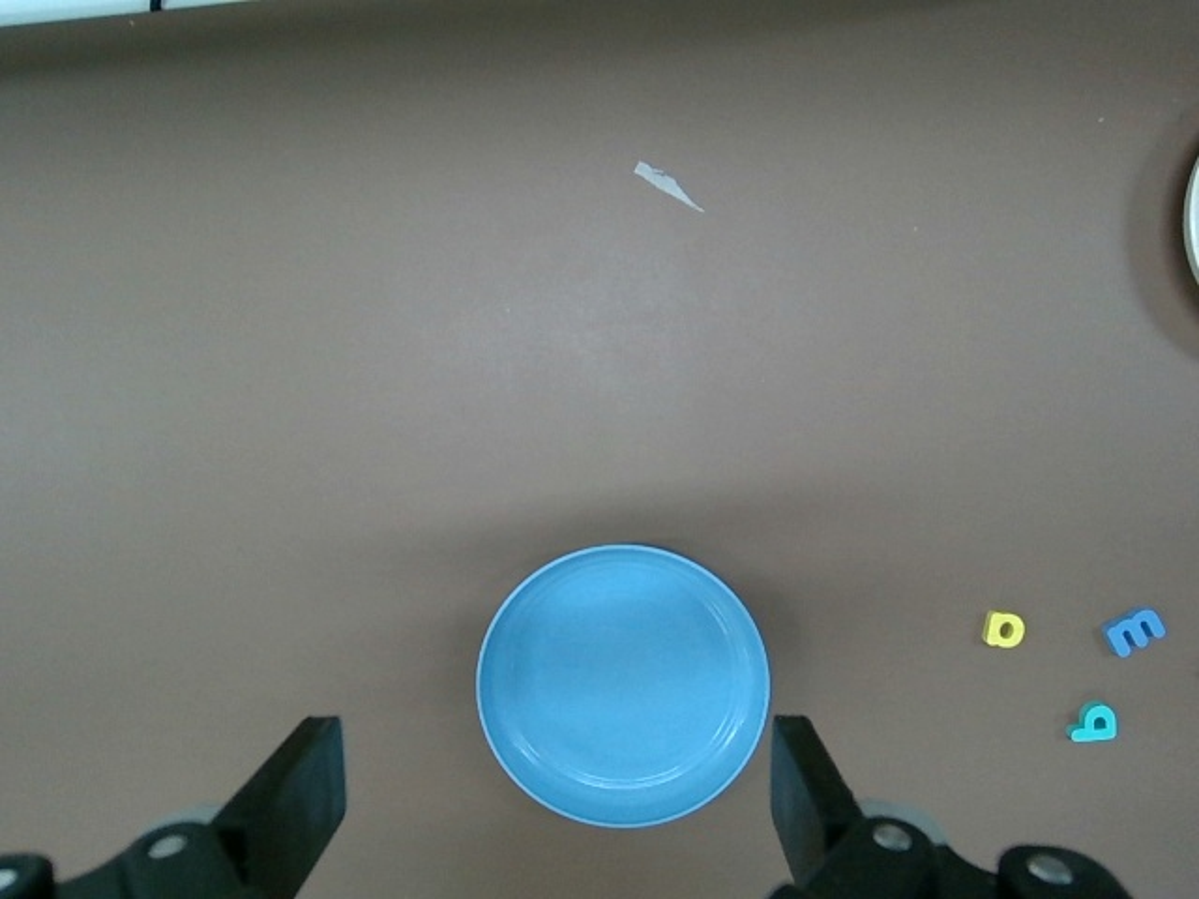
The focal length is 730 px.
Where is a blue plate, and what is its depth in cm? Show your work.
Pixel: (622, 688)
Edges: (476, 686), (769, 686)
Apparent span = 769 − 476 = 293 px
Actual span ≈ 19.7 cm
Depth = focal length × actual span ÷ apparent span = 730 × 19.7 ÷ 293 = 49.1 cm
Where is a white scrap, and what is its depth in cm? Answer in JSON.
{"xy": [656, 176], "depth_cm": 48.3}
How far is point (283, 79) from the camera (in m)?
0.479
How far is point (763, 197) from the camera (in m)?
0.484
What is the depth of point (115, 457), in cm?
49.9
